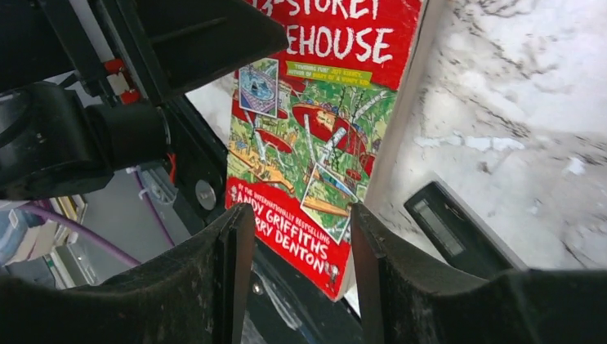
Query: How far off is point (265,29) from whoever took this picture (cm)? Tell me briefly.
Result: About 18.3 centimeters.
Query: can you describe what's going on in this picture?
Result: a red and green illustrated book lies near the edge of a light table, with a dark rectangular object beside it. black gripper parts reach in from the bottom and upper left. past the table edge on the left there are cables and some blurry clutter.
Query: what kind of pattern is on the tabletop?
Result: it has a marble look, pale with grey veins and patches.
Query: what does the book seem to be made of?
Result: paper with a printed cover
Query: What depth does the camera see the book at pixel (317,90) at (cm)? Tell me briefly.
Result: Somewhere near 20.7 centimeters.
